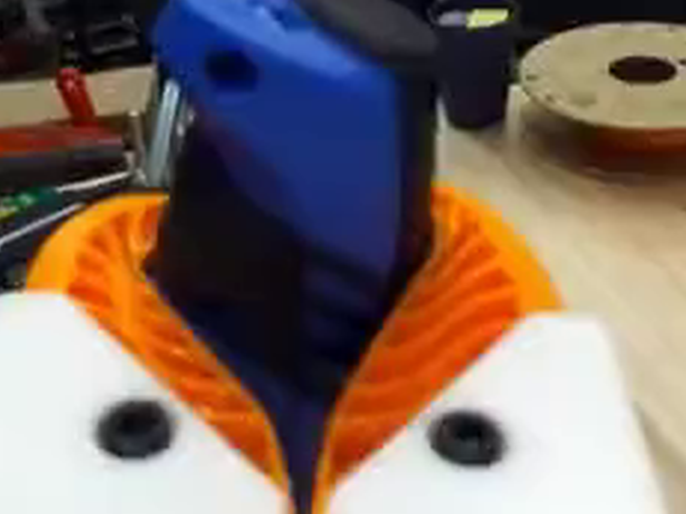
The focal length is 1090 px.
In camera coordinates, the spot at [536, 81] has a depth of 94.6 cm.
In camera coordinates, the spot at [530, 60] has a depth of 98.2 cm.
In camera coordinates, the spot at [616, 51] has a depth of 98.6 cm.
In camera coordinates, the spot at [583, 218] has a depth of 85.1 cm.
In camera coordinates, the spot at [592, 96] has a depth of 91.6 cm.
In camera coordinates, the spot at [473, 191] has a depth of 88.7 cm.
